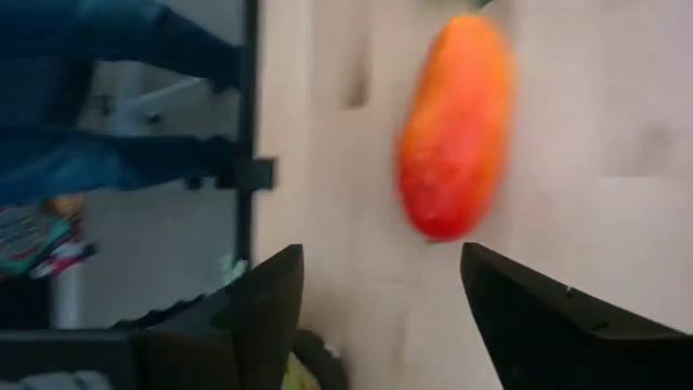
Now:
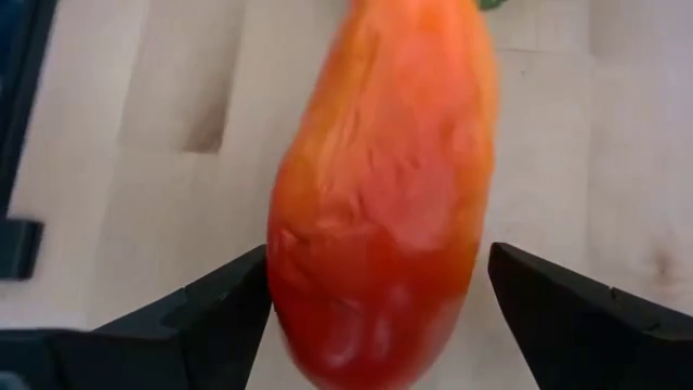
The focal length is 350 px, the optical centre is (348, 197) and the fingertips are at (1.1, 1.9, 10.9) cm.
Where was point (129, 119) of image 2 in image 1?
[314, 91]
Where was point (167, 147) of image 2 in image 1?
[336, 108]
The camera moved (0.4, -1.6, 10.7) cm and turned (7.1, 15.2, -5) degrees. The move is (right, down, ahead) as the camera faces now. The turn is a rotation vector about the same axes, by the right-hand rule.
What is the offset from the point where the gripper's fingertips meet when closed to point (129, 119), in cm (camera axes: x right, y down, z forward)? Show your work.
In image 1: (314, 91)
Lens distortion: small
With the camera's turn undone = (314, 91) rotated by (-7.1, -15.2, 5) degrees = (226, 125)
Shift in x = 226 - 129 = 97 px
Pixels from centre = 226 - 348 = -122 px
Depth = (focal length * move right - pixels from centre * move ahead) / shift = (350 * 0.4 - (-122) * 10.7) / 97 = (140 - (-1305.4)) / 97 = 1445.4 / 97 = 14.9 cm
Right of the camera = (x - centre x) * depth / focal length = (129 - 348) * 14.9 / 350 = -9.3 cm
Down from the camera = (y - centre y) * depth / focal length = (119 - 197) * 14.9 / 350 = -3.3 cm
From the fingertips = (right, down, depth) - fingertips = (-9.3, -3.3, 14.9) - (1.1, 1.9, 10.9) = (-10.4, -5.2, 4.0) cm
Would the fingertips close on that exact spot? no
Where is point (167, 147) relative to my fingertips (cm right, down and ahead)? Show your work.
In image 1: (336, 108)
Lens distortion: small
With the camera's turn undone = (336, 108) rotated by (-7.1, -15.2, 5) degrees = (248, 146)
Shift in x = 248 - 167 = 81 px
Pixels from centre = 248 - 348 = -100 px
Depth = (focal length * move right - pixels from centre * move ahead) / shift = (350 * 0.4 - (-100) * 10.7) / 81 = (140 - (-1070)) / 81 = 1210 / 81 = 14.9 cm
Right of the camera = (x - centre x) * depth / focal length = (167 - 348) * 14.9 / 350 = -7.7 cm
Down from the camera = (y - centre y) * depth / focal length = (147 - 197) * 14.9 / 350 = -2.1 cm
From the fingertips = (right, down, depth) - fingertips = (-7.7, -2.1, 14.9) - (1.1, 1.9, 10.9) = (-8.8, -4.0, 4.0) cm
Would the fingertips close on that exact spot? no
